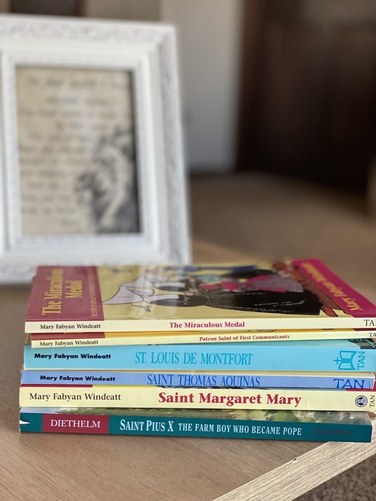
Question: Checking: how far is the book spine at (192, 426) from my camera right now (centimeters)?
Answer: 50.5cm

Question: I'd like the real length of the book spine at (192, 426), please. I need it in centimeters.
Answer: 20.0cm

